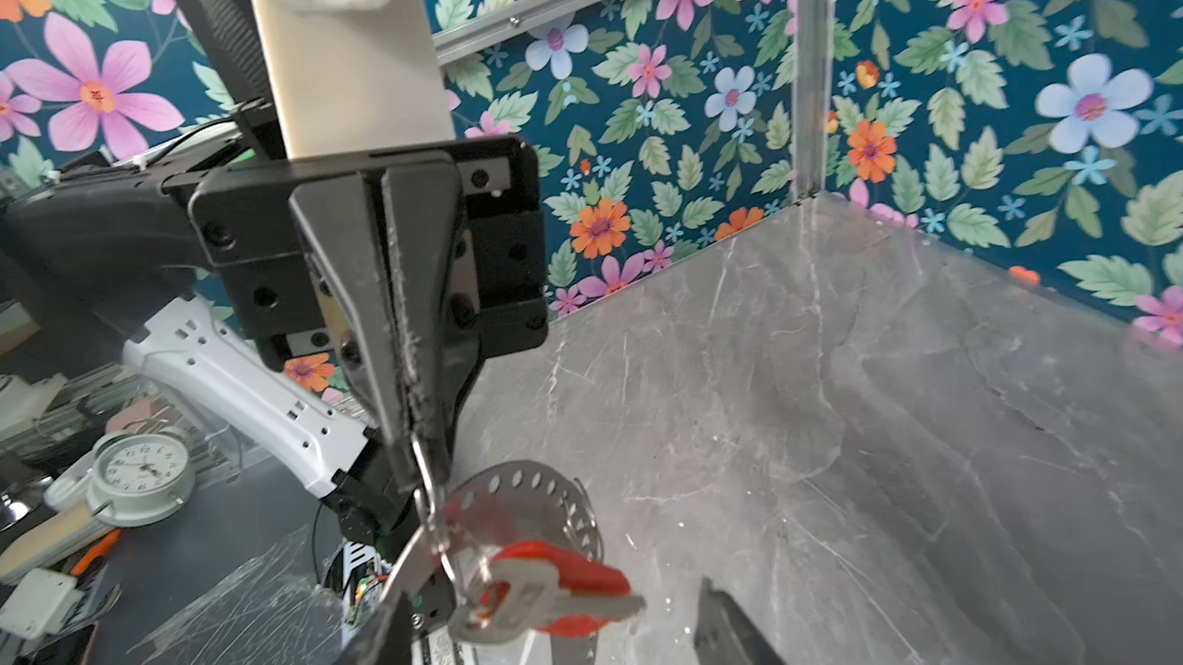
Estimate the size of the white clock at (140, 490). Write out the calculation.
True span ≈ 12.0 cm
Edges: (133, 434), (145, 524)
Apparent span = sqrt((145 - 133)^2 + (524 - 434)^2) = 91 px
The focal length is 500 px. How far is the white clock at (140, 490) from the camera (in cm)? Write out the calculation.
Distance = focal length * true span / apparent span = 500 * 12.0 / 91 = 65.9 cm
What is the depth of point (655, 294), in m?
0.768
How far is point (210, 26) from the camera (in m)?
0.196
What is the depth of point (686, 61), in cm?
73.5
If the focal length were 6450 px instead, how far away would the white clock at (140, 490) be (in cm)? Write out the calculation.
Distance = focal length * true span / apparent span = 6450 * 12.0 / 91 = 850.5 cm
